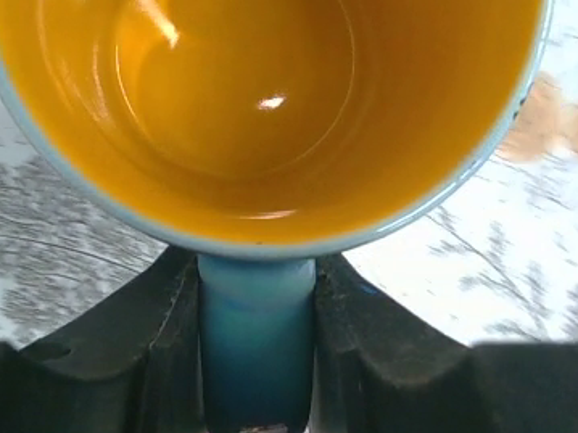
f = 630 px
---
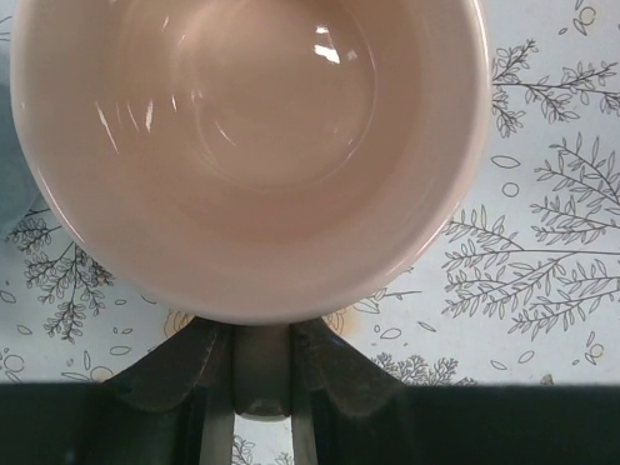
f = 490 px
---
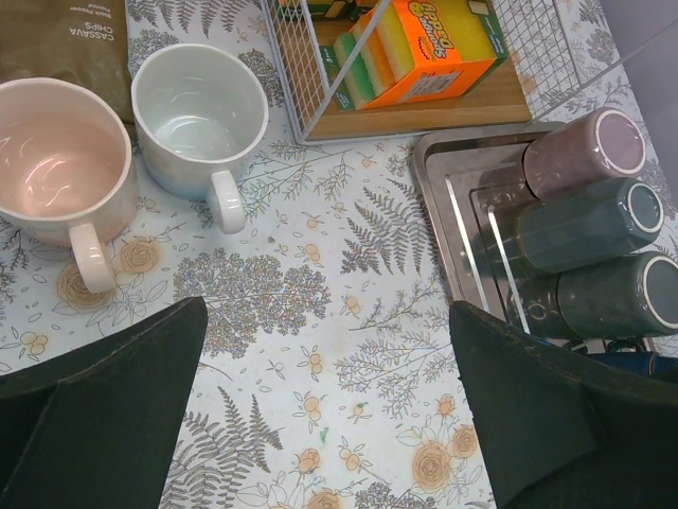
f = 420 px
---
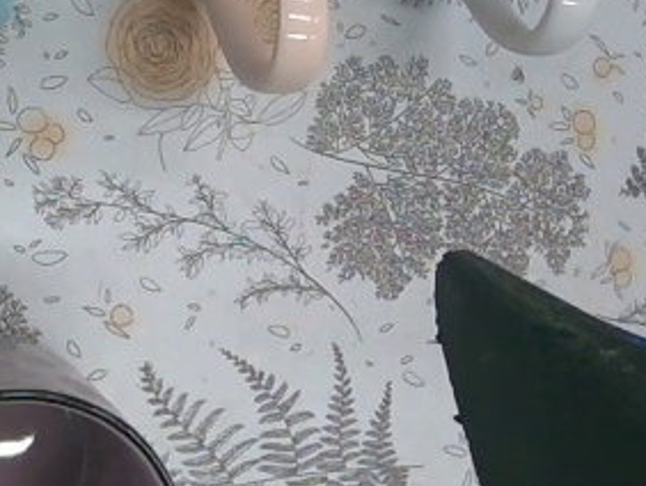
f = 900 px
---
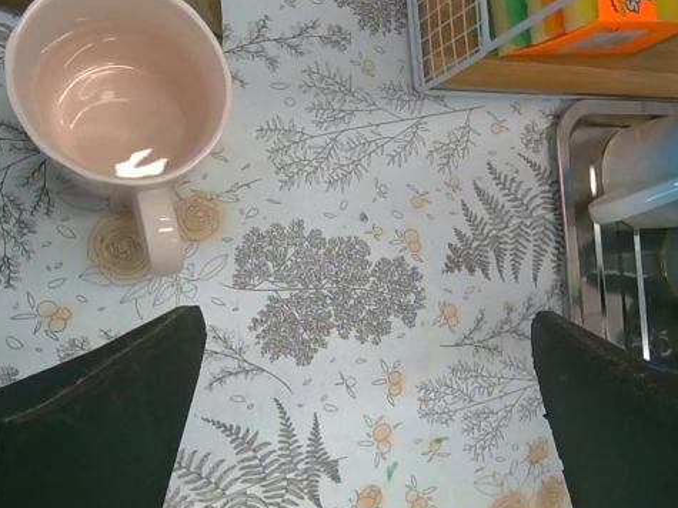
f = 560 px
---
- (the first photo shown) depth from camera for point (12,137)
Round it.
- Roughly 24 centimeters
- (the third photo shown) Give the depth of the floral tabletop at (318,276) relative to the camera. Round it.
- Roughly 37 centimeters
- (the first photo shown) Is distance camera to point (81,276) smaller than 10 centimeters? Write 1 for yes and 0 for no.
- 0
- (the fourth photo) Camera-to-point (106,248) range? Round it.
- Roughly 30 centimeters
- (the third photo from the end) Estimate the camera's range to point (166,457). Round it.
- Roughly 12 centimeters
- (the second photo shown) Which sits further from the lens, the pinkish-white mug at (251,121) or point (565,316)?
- Point (565,316)
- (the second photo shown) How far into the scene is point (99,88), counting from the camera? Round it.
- Roughly 10 centimeters
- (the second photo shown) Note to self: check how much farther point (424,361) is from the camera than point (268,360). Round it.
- Roughly 10 centimeters
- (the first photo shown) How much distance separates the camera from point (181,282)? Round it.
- Roughly 10 centimeters
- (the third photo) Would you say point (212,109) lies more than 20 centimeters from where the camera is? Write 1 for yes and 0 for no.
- 1
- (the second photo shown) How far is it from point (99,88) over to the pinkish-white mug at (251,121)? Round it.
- Roughly 4 centimeters
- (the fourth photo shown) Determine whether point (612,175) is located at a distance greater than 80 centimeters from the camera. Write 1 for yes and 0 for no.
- 0
